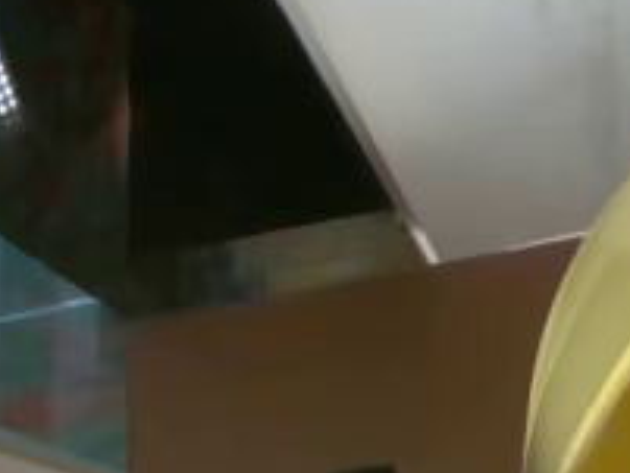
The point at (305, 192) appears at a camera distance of 1.26 m.
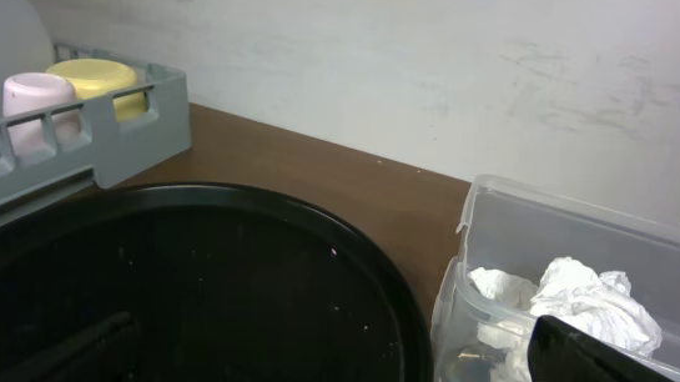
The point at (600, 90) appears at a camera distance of 0.51 m.
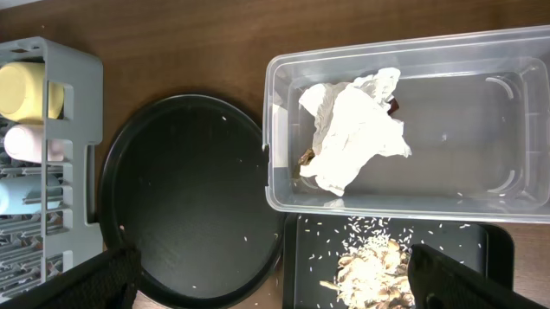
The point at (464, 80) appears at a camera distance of 0.37 m.
